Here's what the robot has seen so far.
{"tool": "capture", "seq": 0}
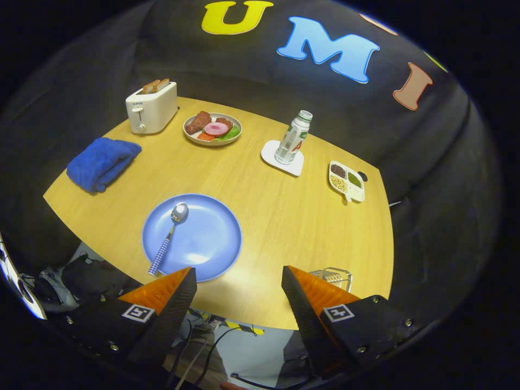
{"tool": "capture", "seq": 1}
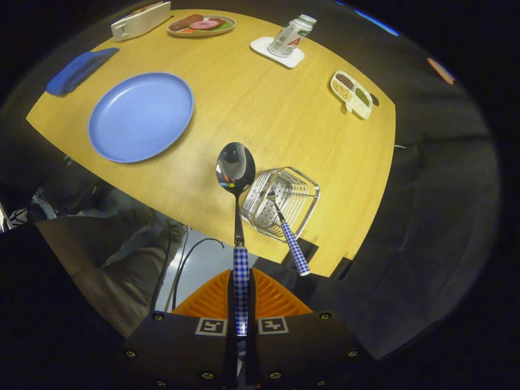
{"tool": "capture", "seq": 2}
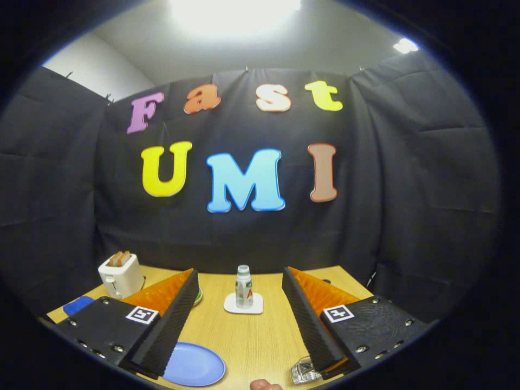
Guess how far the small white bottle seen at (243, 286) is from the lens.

Approx. 48.0 cm

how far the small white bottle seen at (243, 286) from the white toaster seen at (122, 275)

Approx. 43.1 cm

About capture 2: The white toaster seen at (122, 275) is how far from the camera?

Approx. 41.0 cm

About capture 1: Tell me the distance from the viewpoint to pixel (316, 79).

Approx. 35.8 cm

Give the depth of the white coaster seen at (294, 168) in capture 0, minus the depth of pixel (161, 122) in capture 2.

-28.7 cm

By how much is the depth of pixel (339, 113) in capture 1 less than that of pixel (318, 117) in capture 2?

41.1 cm

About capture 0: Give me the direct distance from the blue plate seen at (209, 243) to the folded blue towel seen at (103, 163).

Approx. 35.4 cm

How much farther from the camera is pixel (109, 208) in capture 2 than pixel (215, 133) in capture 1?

49.5 cm

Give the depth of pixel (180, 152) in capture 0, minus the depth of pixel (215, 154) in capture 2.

-32.3 cm

